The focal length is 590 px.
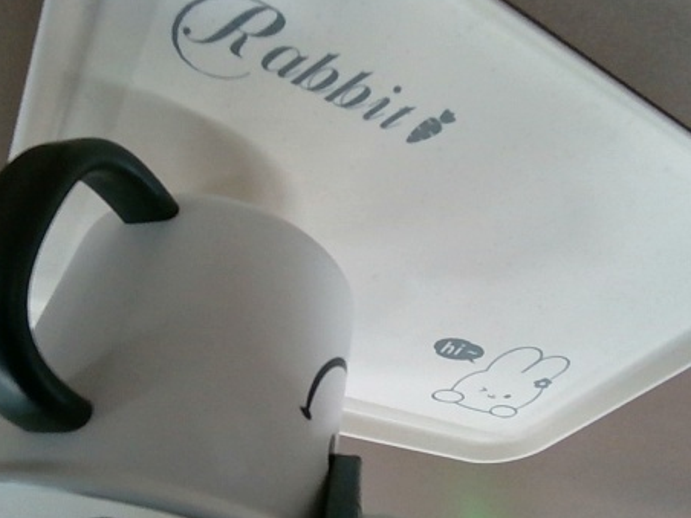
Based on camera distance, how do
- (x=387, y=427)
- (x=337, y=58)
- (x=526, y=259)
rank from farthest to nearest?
(x=387, y=427), (x=526, y=259), (x=337, y=58)

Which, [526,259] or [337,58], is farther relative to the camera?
[526,259]

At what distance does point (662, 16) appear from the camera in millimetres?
173

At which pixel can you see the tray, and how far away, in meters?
(473, 219), 0.224 meters

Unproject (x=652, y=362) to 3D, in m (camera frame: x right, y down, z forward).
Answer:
(0.159, 0.054, 0.300)

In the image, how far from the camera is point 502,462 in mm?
387

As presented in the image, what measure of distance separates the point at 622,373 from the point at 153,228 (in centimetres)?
26.2

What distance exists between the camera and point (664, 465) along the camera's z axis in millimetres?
406

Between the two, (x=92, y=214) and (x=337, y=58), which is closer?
(x=337, y=58)

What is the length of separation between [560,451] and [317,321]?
11.47 inches

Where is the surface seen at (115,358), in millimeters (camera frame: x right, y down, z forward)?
(-47, 20, 121)

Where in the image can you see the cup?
[199,356]

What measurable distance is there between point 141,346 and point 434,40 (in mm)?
116

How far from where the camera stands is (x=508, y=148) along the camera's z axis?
0.201 meters

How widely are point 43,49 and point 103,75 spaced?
16mm

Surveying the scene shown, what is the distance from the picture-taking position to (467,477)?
1.312 ft

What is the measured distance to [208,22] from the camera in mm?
164

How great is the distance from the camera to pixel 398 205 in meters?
0.217

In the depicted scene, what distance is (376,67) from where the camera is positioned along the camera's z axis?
177 millimetres
